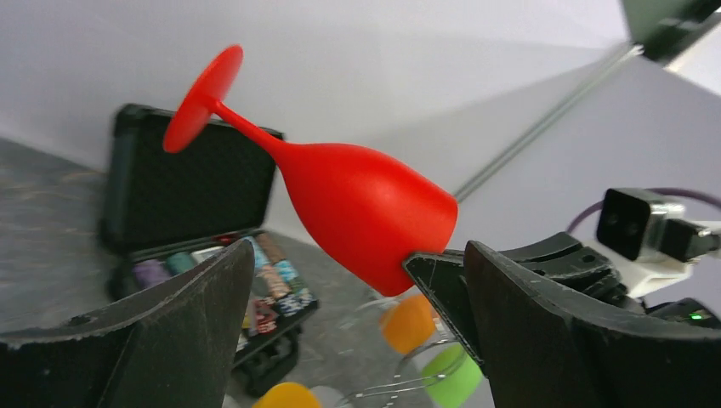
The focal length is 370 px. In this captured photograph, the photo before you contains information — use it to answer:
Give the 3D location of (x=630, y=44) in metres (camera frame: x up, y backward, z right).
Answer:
(0.408, -0.922, 0.670)

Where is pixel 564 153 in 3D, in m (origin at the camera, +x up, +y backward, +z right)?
(0.135, -0.951, 0.517)

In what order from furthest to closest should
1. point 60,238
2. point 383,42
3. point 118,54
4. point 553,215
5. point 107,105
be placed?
1. point 553,215
2. point 383,42
3. point 107,105
4. point 118,54
5. point 60,238

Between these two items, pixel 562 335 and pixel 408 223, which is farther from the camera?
pixel 408 223

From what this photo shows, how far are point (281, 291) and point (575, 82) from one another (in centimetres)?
91.0

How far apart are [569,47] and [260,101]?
73.9 centimetres

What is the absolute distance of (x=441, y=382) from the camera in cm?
57.8

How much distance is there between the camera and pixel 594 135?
36.11 inches

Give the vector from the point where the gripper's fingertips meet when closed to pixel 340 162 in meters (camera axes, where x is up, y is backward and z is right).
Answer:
(0.045, -0.080, -0.014)

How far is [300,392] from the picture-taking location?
1.401 ft

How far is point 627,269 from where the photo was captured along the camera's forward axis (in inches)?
9.21

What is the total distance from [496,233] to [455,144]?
0.27m

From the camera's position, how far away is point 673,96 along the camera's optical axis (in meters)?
0.83

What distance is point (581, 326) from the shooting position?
7.0cm

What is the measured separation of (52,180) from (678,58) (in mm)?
1625

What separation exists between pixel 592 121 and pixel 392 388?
0.82 metres

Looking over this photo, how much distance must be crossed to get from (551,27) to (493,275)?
90.9 cm

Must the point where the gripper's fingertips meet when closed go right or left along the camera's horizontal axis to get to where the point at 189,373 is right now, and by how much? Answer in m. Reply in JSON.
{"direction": "left", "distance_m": 0.042}

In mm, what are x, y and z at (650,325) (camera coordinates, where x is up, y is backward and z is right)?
(-22, -68, 53)

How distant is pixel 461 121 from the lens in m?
0.93

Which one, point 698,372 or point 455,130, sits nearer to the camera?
point 698,372

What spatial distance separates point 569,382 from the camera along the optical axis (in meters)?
0.07

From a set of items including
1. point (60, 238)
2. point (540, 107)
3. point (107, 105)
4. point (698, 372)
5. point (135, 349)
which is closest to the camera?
point (698, 372)

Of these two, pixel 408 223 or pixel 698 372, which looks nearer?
pixel 698 372

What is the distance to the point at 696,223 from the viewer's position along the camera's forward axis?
0.22 metres

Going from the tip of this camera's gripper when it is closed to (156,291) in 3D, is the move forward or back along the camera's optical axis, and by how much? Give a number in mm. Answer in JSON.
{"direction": "back", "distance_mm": 56}

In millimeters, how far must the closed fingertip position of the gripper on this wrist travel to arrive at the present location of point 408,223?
79
